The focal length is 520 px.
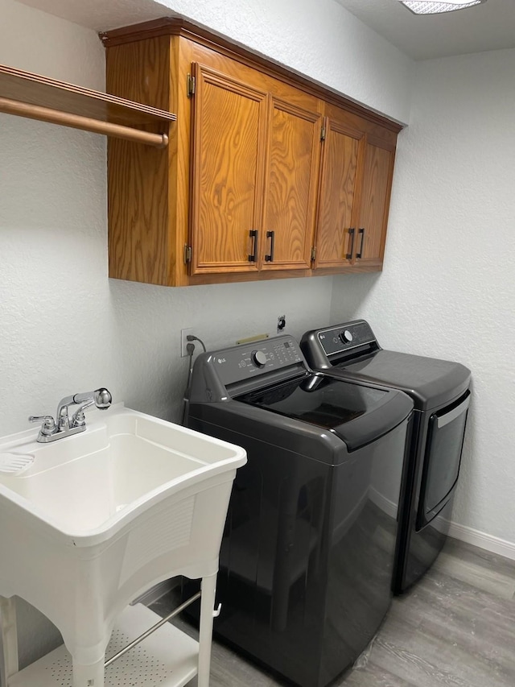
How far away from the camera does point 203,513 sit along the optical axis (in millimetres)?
1429

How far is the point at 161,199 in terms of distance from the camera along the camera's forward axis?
1528 mm

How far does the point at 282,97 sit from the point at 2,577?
5.53ft

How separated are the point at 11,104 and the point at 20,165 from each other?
0.31 metres

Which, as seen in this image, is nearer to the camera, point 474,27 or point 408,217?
point 474,27

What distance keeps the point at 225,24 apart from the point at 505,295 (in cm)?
172

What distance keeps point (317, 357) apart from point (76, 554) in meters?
1.50

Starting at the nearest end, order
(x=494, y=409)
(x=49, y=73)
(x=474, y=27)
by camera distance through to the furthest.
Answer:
(x=49, y=73), (x=474, y=27), (x=494, y=409)

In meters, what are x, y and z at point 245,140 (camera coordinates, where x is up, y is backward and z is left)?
(0.65, -1.67, 0.04)

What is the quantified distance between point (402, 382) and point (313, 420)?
0.63 m

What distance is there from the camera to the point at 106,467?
65.6 inches

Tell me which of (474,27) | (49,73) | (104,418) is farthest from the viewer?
(474,27)

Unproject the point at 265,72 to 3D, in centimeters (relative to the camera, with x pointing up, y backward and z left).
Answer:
(88, -170, -3)

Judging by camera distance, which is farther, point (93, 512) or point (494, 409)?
point (494, 409)

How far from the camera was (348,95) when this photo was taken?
2.05 m

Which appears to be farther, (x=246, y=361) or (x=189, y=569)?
(x=246, y=361)

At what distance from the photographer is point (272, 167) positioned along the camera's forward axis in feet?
5.92

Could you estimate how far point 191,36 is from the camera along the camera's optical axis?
1440 millimetres

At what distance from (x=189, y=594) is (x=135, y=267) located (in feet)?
4.24

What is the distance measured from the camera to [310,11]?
5.89 feet

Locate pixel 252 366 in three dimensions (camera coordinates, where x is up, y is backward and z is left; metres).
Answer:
(-0.09, -2.01, 0.02)

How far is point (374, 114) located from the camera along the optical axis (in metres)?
2.34

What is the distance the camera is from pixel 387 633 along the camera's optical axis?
6.81 ft
